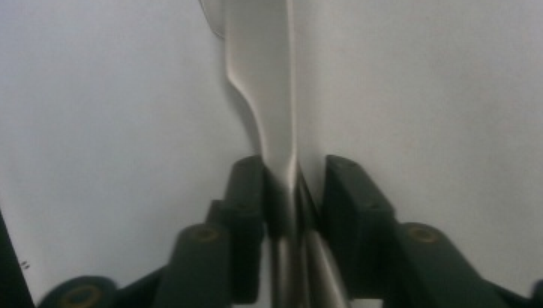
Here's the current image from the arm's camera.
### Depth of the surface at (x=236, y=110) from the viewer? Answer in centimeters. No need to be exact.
11 centimetres

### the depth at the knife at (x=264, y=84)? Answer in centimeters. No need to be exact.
9 centimetres

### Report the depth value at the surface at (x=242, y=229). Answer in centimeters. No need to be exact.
7 centimetres

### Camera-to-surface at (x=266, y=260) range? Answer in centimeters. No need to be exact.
9 centimetres

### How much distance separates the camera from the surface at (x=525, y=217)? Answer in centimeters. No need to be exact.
11 centimetres

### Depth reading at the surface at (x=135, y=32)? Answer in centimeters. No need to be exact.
11 centimetres

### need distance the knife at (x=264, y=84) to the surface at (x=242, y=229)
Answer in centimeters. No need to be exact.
4 centimetres

